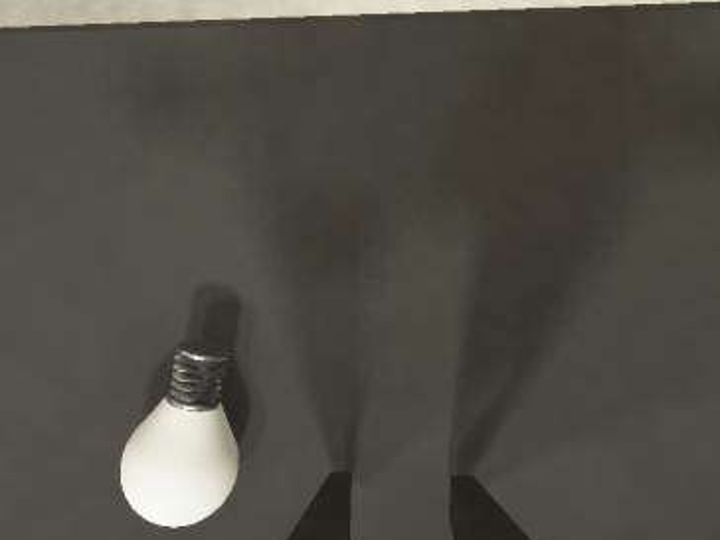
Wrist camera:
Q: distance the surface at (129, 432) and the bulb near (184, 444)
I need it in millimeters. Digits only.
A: 30
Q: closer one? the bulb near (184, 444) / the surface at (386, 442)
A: bulb near (184, 444)
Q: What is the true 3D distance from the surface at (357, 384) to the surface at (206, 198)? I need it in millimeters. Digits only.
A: 57
